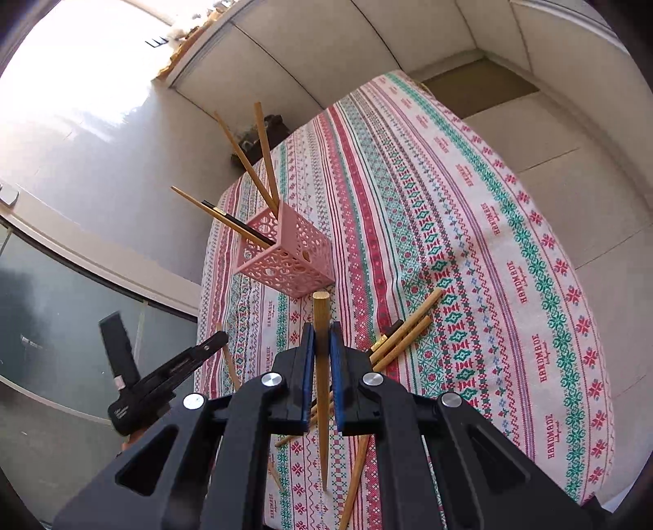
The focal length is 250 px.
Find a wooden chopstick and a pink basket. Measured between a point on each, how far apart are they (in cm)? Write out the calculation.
Wooden chopstick: at (264, 142), depth ≈ 23.1 cm
Pink basket: at (298, 266), depth ≈ 27.0 cm
Difference in the image plane ≈ 13.2 cm
Depth difference = 27.0 - 23.1 = 3.9 cm
Straight-line distance = √(difference in the image plane² + depth difference²) = √(13.2² + 3.9²) = 13.8 cm
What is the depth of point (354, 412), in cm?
6.4
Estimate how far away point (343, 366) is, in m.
0.08
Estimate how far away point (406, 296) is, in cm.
23.8
